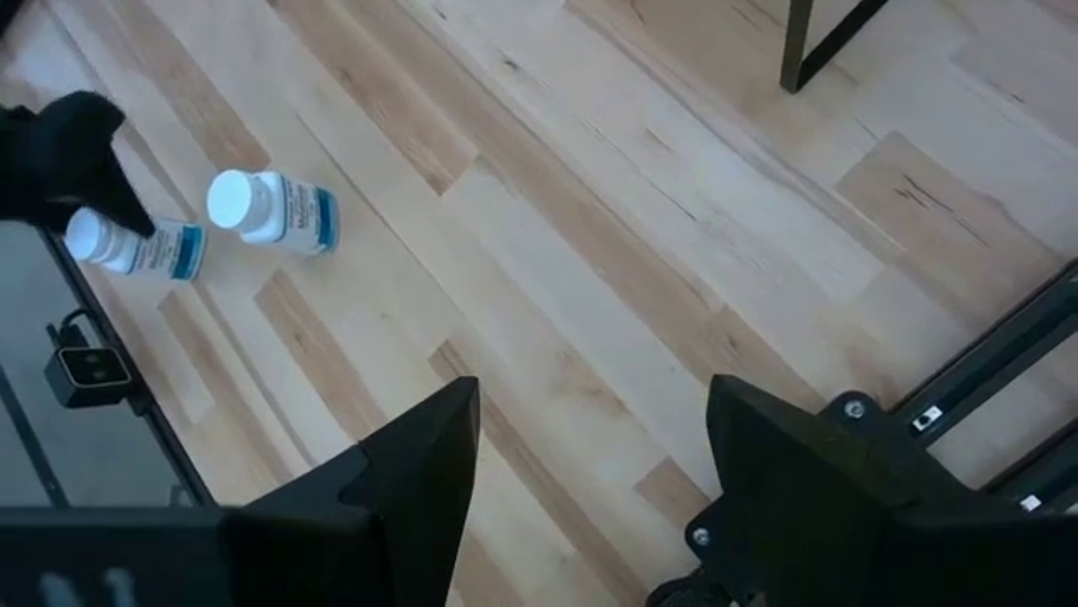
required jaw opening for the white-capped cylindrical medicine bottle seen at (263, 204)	1.9 in
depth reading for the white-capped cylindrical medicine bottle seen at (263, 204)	14.1 in
